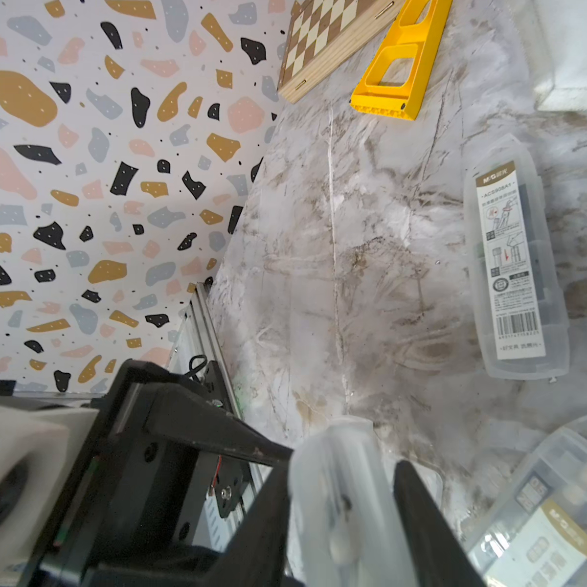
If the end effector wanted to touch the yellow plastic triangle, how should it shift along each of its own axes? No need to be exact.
Should be 62 millimeters right, 145 millimeters up and 301 millimeters forward.
